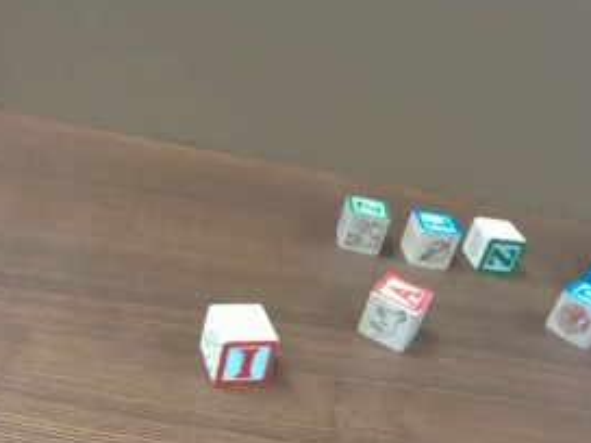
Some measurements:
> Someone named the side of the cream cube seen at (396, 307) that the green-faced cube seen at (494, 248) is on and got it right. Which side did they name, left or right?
right
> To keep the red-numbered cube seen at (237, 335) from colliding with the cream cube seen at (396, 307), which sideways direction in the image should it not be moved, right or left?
right
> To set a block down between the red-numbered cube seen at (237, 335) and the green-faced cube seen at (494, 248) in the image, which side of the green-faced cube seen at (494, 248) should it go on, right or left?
left
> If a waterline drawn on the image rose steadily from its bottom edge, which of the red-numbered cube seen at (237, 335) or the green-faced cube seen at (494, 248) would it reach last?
the green-faced cube
